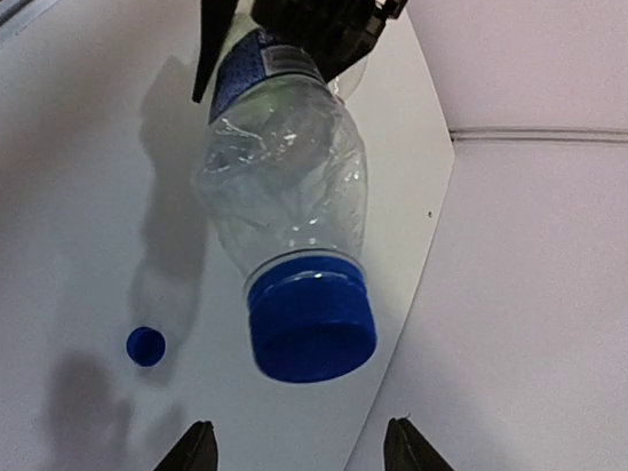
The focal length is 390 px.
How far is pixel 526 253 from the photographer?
2.229 feet

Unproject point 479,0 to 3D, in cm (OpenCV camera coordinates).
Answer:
(32.9, -45.8, 62.4)

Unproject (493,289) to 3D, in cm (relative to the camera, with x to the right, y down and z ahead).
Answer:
(33.5, 10.0, 67.2)

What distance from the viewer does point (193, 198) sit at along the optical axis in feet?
1.03

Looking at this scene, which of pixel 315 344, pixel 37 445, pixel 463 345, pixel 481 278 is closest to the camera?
pixel 315 344

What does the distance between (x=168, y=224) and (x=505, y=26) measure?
736mm

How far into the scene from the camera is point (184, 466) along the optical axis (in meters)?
0.07

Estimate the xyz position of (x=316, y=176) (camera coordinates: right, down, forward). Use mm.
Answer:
(1, -16, 104)

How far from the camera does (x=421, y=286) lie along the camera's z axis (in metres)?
0.75

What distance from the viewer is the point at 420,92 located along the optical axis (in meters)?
0.71

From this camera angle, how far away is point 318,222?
0.324 feet

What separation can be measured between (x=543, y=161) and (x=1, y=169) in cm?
94.1

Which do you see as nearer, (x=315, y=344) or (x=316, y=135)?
(x=315, y=344)

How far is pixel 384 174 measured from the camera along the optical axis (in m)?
0.60

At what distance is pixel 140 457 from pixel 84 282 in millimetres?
163

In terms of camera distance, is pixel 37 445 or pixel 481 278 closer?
pixel 37 445

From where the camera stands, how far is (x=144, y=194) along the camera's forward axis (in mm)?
277

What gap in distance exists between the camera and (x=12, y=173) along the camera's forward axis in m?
0.19

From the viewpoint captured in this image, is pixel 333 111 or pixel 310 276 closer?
pixel 310 276

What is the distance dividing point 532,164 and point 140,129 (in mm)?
823

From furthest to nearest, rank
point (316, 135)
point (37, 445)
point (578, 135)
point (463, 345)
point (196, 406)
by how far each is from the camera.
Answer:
point (578, 135), point (463, 345), point (196, 406), point (37, 445), point (316, 135)

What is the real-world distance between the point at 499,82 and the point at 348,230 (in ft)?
2.78

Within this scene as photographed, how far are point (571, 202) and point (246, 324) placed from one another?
693 millimetres
